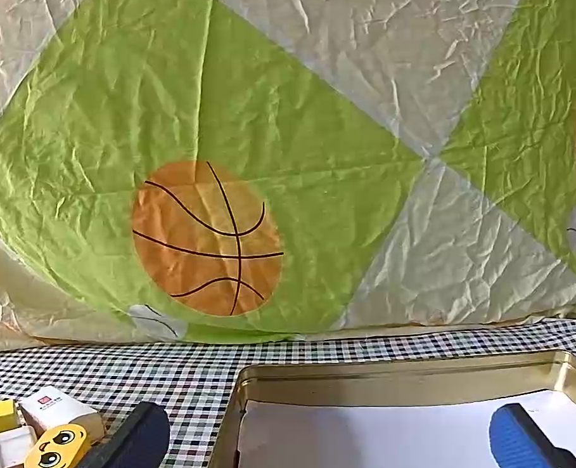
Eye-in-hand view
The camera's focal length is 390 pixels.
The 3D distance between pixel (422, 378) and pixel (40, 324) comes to 431 mm.
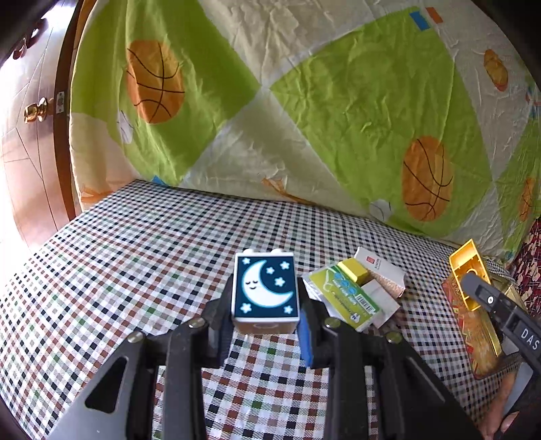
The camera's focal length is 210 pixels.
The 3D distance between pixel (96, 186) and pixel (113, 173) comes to 55 mm.
